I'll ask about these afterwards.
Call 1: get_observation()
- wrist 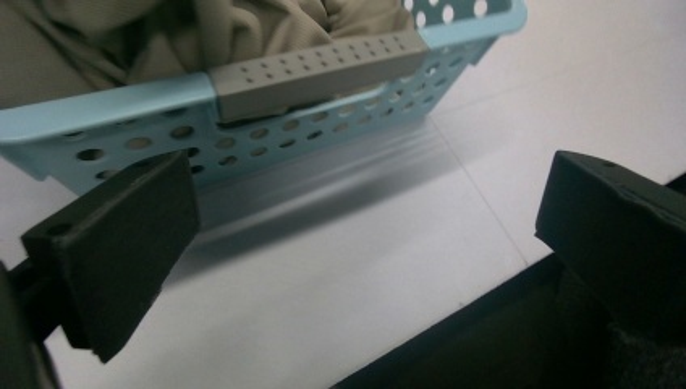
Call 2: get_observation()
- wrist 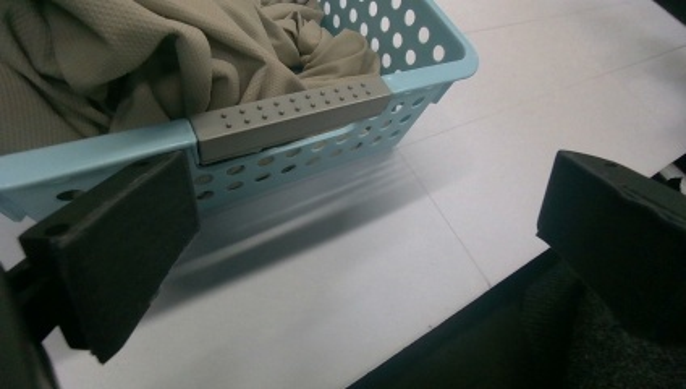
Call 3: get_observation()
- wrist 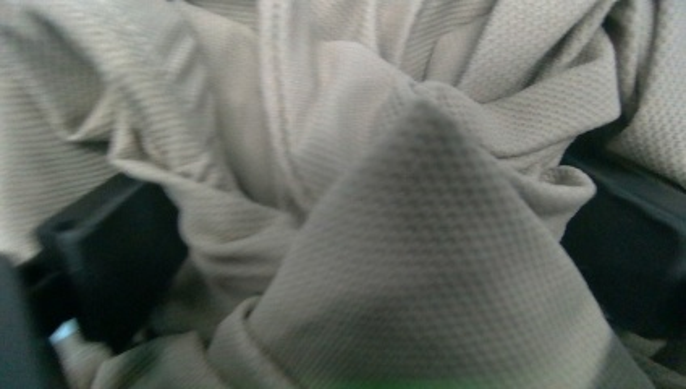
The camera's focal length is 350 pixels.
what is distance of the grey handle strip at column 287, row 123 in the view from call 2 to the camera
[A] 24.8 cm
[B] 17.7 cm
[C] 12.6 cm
C
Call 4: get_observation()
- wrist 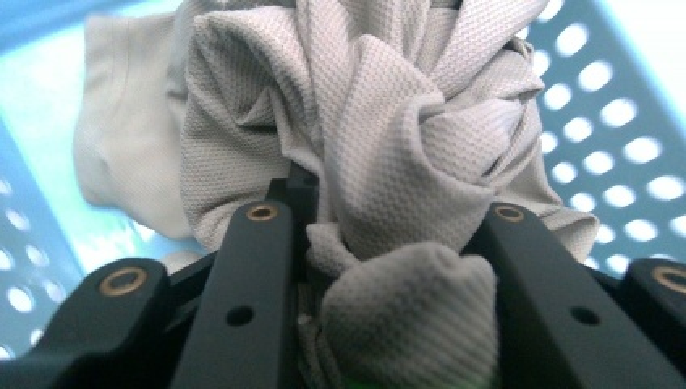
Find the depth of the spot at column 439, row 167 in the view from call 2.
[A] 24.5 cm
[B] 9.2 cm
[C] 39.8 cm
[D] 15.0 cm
A
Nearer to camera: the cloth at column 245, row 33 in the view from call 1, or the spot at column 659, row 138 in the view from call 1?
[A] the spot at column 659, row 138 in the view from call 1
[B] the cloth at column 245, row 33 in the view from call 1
B
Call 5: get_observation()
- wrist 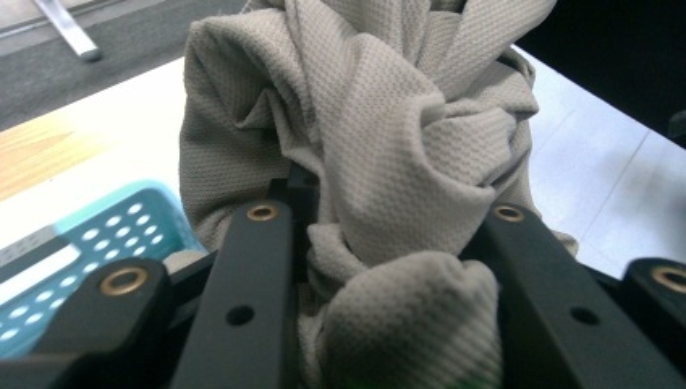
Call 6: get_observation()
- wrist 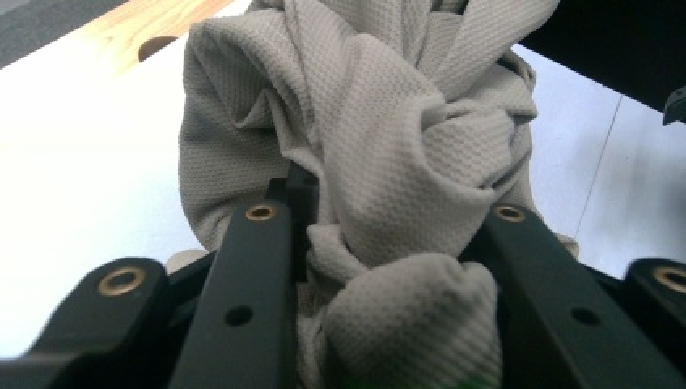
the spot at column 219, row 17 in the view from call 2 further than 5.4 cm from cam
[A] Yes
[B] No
A
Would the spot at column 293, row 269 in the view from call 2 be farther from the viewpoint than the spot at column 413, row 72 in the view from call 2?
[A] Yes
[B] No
A
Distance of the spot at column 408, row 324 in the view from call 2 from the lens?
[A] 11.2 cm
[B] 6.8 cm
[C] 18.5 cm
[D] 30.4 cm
C
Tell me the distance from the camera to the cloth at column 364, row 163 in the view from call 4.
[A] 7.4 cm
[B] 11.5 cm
A
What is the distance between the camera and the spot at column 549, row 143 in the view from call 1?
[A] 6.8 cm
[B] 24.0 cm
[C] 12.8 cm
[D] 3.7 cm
B
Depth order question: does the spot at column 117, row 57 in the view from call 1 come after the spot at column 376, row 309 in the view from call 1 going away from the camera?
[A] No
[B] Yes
A
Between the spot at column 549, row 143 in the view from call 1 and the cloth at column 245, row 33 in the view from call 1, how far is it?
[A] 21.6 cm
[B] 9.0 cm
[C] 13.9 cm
A
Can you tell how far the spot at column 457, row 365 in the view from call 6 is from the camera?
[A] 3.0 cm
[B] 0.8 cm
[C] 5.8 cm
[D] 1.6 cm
C
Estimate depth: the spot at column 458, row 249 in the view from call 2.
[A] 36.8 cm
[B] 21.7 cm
B
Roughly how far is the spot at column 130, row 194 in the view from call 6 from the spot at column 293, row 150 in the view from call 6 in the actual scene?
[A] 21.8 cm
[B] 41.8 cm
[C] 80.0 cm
A
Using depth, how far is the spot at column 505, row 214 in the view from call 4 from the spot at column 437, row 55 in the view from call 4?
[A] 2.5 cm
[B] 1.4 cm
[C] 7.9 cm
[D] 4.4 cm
D
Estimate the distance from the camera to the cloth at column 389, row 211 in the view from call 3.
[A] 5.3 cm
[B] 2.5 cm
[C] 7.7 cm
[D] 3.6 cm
A
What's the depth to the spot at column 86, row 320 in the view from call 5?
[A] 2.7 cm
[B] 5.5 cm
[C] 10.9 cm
B
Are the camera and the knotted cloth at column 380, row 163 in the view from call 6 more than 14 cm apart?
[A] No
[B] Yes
A
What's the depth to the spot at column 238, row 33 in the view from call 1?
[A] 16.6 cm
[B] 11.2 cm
B
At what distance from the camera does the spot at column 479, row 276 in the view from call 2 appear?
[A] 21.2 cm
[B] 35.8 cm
A
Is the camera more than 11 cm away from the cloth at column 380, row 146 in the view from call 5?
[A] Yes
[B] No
B
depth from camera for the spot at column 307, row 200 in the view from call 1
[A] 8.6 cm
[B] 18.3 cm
B
